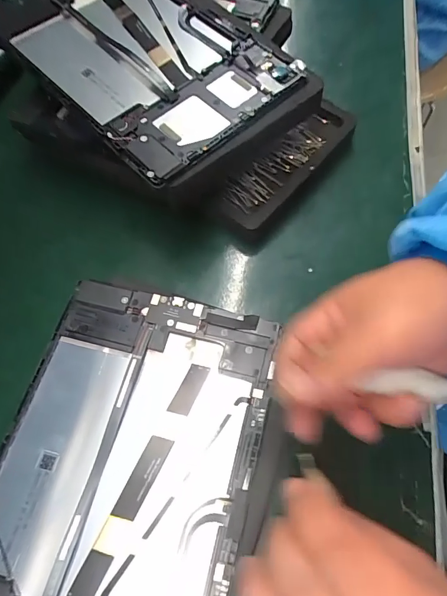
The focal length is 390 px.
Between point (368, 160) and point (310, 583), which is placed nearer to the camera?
point (310, 583)

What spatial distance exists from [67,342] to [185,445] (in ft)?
0.345

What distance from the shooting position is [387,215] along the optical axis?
323 mm

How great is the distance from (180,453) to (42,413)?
90 mm

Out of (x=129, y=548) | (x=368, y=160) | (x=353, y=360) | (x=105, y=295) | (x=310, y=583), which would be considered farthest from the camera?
(x=368, y=160)

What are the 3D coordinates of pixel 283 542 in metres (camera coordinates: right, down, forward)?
(0.025, 0.101, 0.163)

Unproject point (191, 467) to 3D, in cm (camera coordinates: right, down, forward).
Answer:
(-1.8, 9.9, 23.3)

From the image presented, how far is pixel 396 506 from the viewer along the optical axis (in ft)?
0.794

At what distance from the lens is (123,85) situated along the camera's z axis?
0.299 meters

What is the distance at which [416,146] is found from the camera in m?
0.357

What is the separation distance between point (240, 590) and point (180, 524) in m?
0.066

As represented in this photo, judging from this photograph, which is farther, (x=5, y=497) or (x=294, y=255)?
(x=294, y=255)

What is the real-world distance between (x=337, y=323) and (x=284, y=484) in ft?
0.261

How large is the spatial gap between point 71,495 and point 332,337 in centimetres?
17.2

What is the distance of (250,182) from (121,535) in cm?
26.4

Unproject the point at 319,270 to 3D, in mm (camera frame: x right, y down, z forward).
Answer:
(77, -22, 310)

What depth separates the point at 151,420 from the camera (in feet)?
0.795

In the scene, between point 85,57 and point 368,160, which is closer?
point 85,57

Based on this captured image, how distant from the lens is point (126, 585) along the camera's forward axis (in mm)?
211

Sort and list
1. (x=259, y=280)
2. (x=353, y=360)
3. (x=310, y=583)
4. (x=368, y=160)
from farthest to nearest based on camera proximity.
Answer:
1. (x=368, y=160)
2. (x=259, y=280)
3. (x=353, y=360)
4. (x=310, y=583)

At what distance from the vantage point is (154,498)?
227 mm

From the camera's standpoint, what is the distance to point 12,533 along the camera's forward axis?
0.739 feet

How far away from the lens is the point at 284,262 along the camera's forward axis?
12.36 inches
